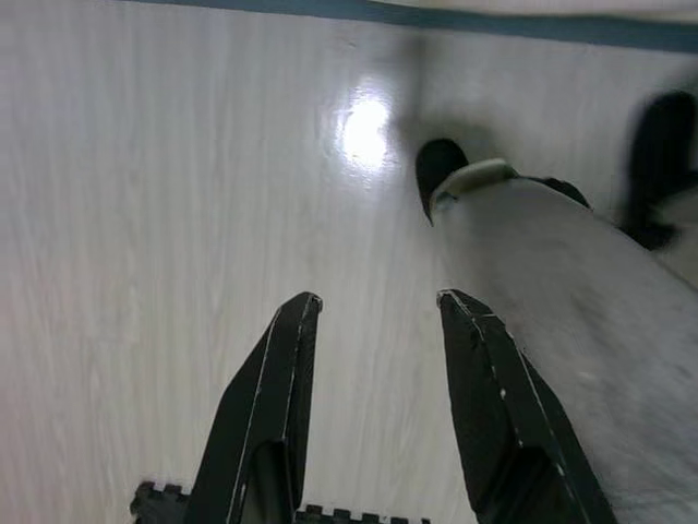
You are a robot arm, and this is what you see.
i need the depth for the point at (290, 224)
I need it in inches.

25.8 inches.

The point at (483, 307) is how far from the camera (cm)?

9.5 centimetres.

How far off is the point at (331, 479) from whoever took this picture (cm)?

79.5 centimetres.

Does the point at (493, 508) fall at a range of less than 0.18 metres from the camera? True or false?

True.

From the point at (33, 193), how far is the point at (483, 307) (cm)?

80.1 centimetres.

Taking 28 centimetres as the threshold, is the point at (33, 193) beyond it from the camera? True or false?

True.

